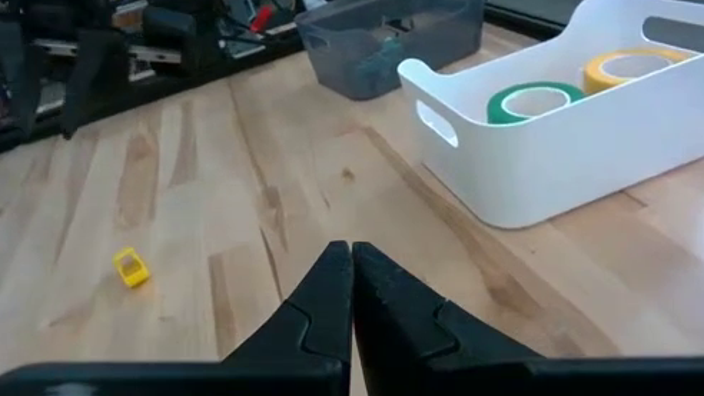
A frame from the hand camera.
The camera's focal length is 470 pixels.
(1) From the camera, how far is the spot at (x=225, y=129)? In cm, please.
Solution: Roughly 52.9 centimetres.
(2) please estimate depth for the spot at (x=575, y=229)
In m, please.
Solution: About 0.295 metres.
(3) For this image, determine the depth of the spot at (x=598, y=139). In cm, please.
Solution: 27.7 centimetres.
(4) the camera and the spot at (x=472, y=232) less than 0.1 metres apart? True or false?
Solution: false
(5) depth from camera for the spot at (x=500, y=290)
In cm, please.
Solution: Depth: 26.9 centimetres.
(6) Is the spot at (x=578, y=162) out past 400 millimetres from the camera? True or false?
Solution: false
